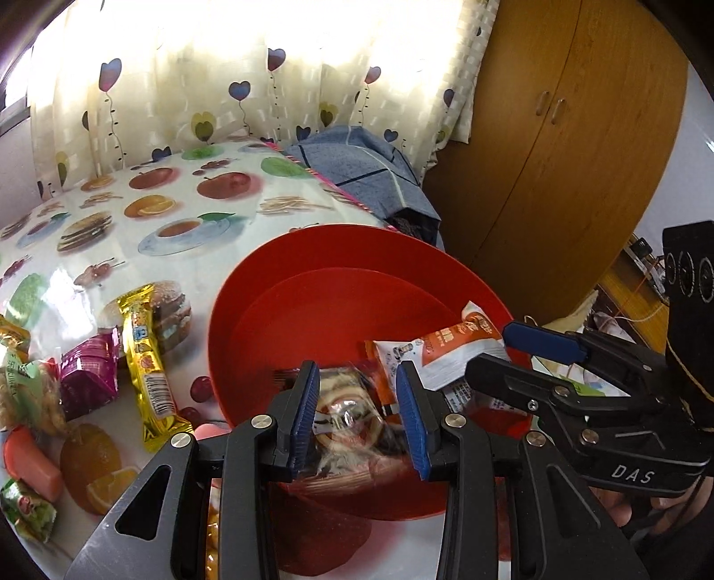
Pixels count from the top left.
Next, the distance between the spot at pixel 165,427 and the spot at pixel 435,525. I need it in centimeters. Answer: 17.5
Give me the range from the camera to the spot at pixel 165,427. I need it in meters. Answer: 0.116
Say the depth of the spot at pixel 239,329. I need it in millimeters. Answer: 184
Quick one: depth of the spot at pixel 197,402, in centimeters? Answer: 14.8
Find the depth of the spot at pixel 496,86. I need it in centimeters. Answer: 59.5
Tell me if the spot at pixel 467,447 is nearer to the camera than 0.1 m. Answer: yes
